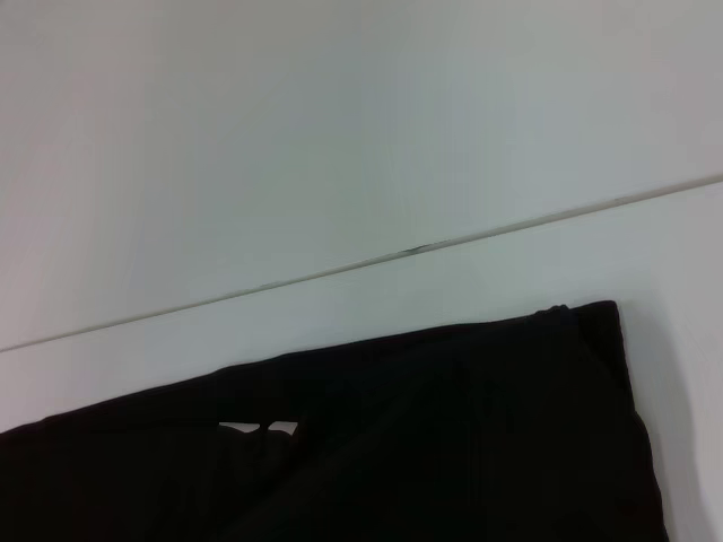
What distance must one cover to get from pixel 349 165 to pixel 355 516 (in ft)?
0.767

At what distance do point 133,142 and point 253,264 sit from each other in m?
0.243

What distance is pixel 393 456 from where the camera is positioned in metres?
0.345

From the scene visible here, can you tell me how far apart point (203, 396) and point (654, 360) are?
0.269 metres

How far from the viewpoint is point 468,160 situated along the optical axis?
0.418 m

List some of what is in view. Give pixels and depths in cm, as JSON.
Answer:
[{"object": "small white scrap", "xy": [246, 428], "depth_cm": 41.4}]

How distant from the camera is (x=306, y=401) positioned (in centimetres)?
39.2

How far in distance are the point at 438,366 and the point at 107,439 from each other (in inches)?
9.72

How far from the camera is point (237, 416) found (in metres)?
0.416

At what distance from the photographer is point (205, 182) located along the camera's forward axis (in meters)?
0.550

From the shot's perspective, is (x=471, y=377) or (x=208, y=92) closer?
(x=471, y=377)

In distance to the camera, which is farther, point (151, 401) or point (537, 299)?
point (151, 401)

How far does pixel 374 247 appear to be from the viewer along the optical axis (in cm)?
42.4

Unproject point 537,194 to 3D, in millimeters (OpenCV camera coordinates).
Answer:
(93, -43, 381)

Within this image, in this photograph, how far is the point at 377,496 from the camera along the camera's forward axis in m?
0.343

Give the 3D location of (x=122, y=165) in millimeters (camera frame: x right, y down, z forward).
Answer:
(-225, -98, 628)

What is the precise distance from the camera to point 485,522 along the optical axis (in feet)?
1.026

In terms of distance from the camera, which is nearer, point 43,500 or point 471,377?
point 471,377
